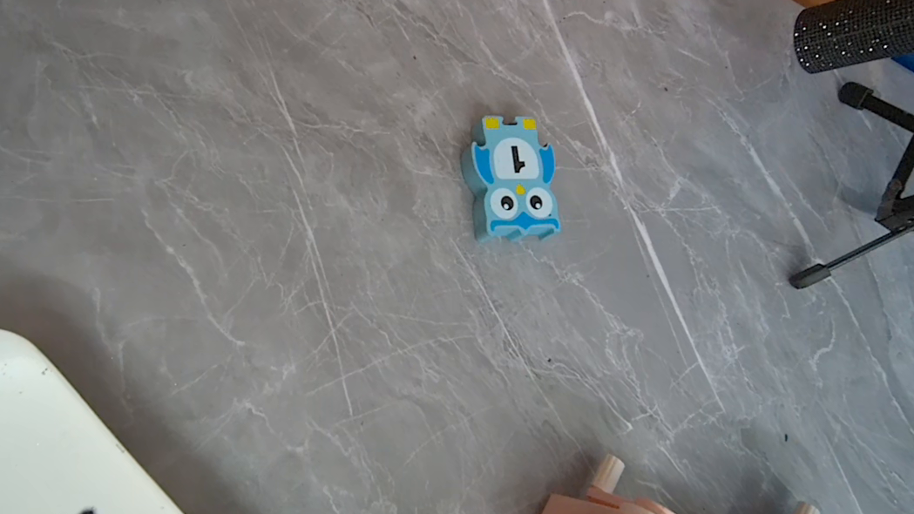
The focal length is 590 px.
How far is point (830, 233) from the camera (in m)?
0.427
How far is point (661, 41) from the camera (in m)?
0.428
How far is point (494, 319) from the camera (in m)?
0.342
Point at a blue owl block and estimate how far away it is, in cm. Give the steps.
Position in the image: (508, 168)
Endpoints: (503, 118), (514, 238)
Span in pixels = √((514 − 503)² + (238 − 118)²) = 121 px
Physical span ≈ 6.9 cm
Distance = focal length × physical span / span in pixels = 590 × 6.9 / 121 = 33.6 cm
